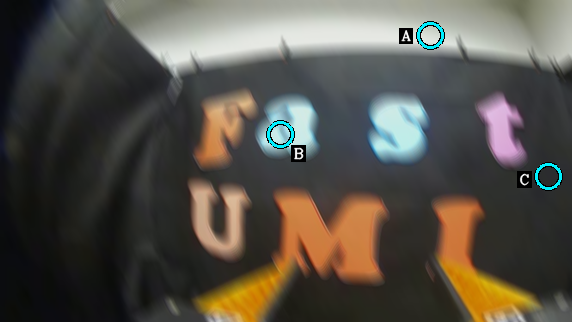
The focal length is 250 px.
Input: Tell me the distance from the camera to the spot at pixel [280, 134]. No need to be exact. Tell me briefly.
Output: Depth: 0.86 m.
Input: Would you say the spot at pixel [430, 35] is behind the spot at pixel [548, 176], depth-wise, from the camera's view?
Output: Yes.
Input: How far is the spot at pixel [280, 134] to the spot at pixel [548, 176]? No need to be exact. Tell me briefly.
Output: 0.93 m
